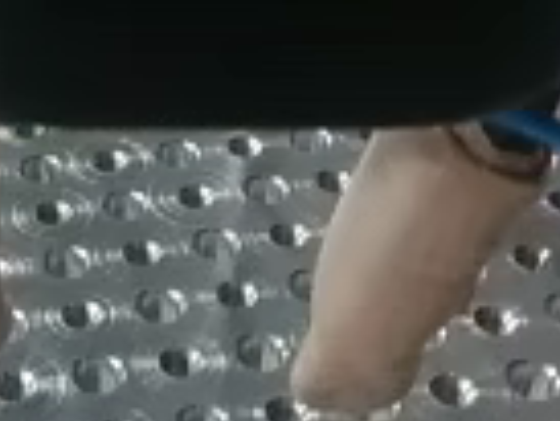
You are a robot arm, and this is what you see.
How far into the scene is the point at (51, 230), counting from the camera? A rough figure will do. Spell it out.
Twenty-three centimetres

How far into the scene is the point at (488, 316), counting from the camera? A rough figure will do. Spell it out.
Twenty-three centimetres

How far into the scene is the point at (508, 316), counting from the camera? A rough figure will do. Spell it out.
Twenty-three centimetres

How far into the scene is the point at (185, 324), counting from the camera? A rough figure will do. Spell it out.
Twenty-two centimetres

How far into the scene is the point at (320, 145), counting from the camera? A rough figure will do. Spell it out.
Twenty-six centimetres

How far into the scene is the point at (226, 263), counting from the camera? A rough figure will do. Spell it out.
Twenty-three centimetres

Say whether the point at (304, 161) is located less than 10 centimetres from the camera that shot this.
Nope

